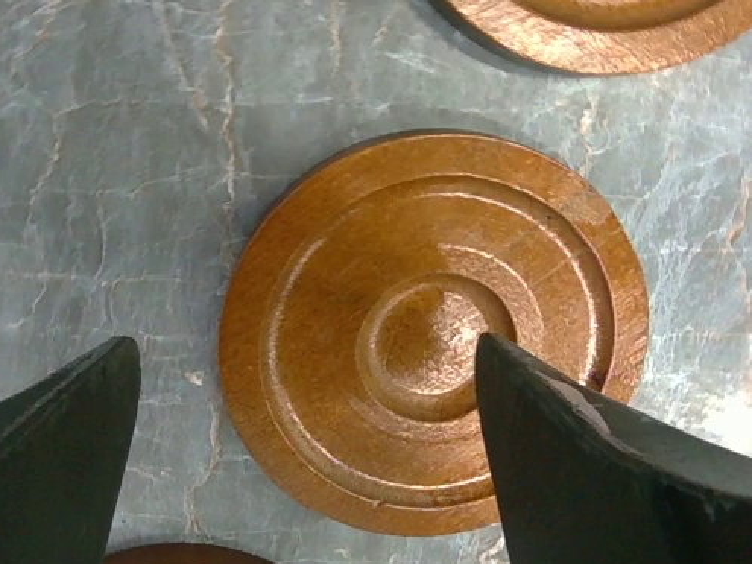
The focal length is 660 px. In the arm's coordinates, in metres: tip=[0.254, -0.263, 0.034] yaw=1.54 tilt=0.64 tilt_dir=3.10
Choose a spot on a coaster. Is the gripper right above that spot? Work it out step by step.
Coaster: at (442, 240)
Going straight down, the gripper lands at: (303, 329)
Error right in the picture ~ 0.033 m
Error up in the picture ~ 0.022 m
Picture right, in the arm's axes = (cos(yaw), sin(yaw)) = (cos(1.54), sin(1.54)) = (0.031, 1.000)
Picture up, in the arm's axes = (-sin(yaw), cos(yaw)) = (-1.000, 0.031)
Move = error right * picture right + error up * picture up = 0.033 * (0.031, 1.000) + 0.022 * (-1.000, 0.031) = (-0.021, 0.034) m
Goal = tip + move = (0.254, -0.263) + (-0.021, 0.034) = (0.233, -0.229) m
Length of the move = sqrt((-0.021)**2 + 0.034**2) = 0.040 m
Lined up (within 0.02 m)? 0.040 >= 0.02, so no
